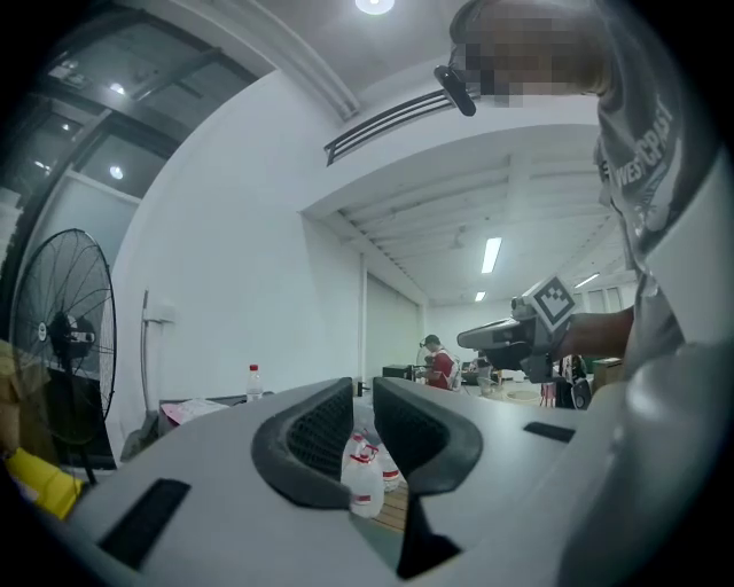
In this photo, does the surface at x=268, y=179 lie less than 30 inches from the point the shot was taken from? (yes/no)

no

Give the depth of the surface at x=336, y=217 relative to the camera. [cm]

Somewhere near 191.7 centimetres.

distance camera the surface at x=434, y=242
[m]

About 2.423 metres.

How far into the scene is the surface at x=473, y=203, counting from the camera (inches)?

Its depth is about 62.5 inches.

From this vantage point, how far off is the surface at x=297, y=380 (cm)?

About 132.7 centimetres.

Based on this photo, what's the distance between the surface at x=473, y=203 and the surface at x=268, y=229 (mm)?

Roughly 2053 millimetres.

